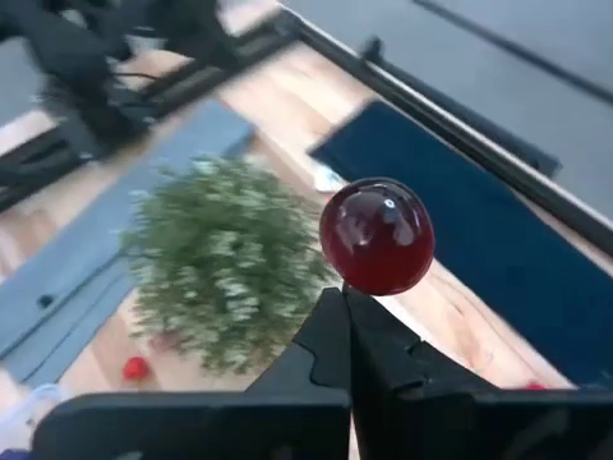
What's the distance to the dark red cherry at (374, 237) from the camera position in cm?
Answer: 9.6
What's the distance to point (242, 242) from the camera position in cm?
Answer: 32.2
What's the distance to point (262, 79) from the camera position in cm?
Answer: 70.7
What's the distance to point (597, 137) from the camera position in cm?
Answer: 183.6
What's the distance to point (524, 254) from the camera position in cm?
Answer: 49.1
What's the distance to point (451, 215) from the camera position in cm?
Answer: 53.1
Compute the norm of the vector from point (451, 215) to point (597, 137). I need it in cm.
Answer: 175.0
